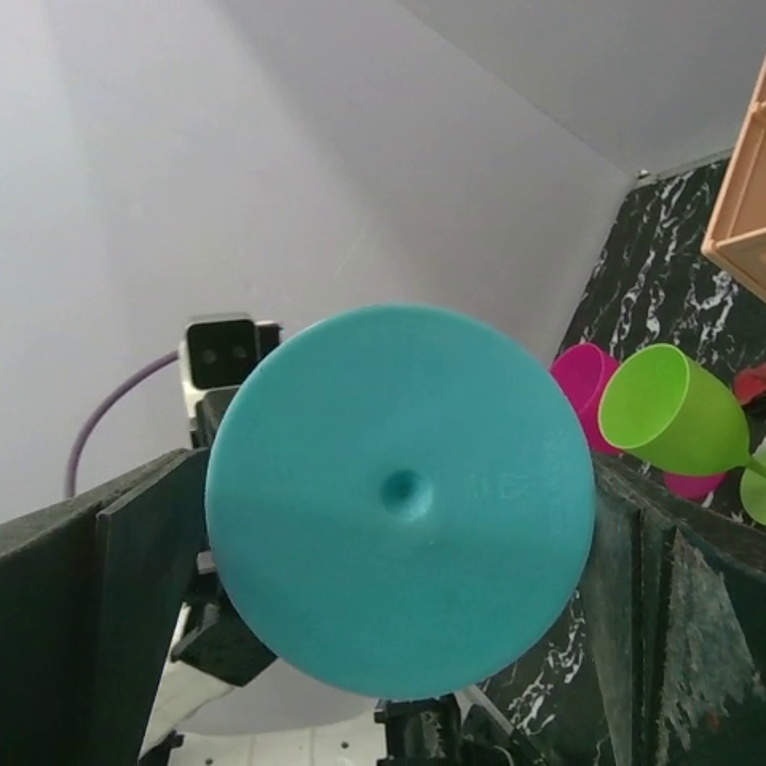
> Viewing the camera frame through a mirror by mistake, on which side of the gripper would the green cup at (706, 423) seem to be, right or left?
left
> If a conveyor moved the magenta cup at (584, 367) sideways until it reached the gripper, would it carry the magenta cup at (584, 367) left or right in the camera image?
left
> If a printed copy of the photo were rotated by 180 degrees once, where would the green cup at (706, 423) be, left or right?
left
